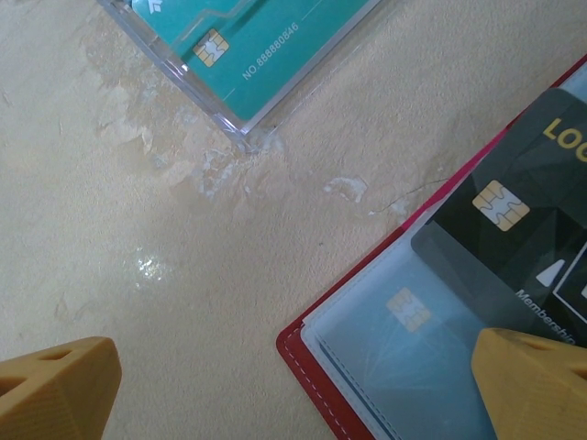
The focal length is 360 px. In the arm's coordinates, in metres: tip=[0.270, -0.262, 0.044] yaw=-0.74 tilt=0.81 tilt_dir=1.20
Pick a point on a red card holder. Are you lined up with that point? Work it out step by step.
Red card holder: pixel (343, 421)
Where the gripper would land if lowered straight down: (314, 344)
Gap right in the picture ~ 0.007 m
Gap up in the picture ~ -0.022 m
Picture right, in the arm's axes = (cos(yaw), sin(yaw)) = (cos(-0.74), sin(-0.74)) = (0.738, -0.674)
Picture up, in the arm's axes = (-sin(yaw), cos(yaw)) = (0.674, 0.738)
Move = gap right * picture right + gap up * picture up = 0.007 * (0.738, -0.674) + (-0.022) * (0.674, 0.738) = (-0.010, -0.021) m
Target = tip + move = (0.270, -0.262) + (-0.010, -0.021) = (0.260, -0.283) m
Distance to move = sqrt((-0.010)**2 + (-0.021)**2) = 0.023 m
Lined up (within 0.02 m)? 0.023 >= 0.02, so no
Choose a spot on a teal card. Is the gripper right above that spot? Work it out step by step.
Teal card: pixel (249, 49)
Where the gripper would land if lowered straight down: (314, 344)
Gap right in the picture ~ -0.019 m
Gap up in the picture ~ 0.102 m
Picture right, in the arm's axes = (cos(yaw), sin(yaw)) = (cos(-0.74), sin(-0.74)) = (0.738, -0.674)
Picture up, in the arm's axes = (-sin(yaw), cos(yaw)) = (0.674, 0.738)
Move = gap right * picture right + gap up * picture up = -0.019 * (0.738, -0.674) + 0.102 * (0.674, 0.738) = (0.055, 0.088) m
Target = tip + move = (0.270, -0.262) + (0.055, 0.088) = (0.325, -0.174) m
Distance to move = sqrt(0.055**2 + 0.088**2) = 0.104 m
Lined up (within 0.02 m)? 0.104 >= 0.02, so no
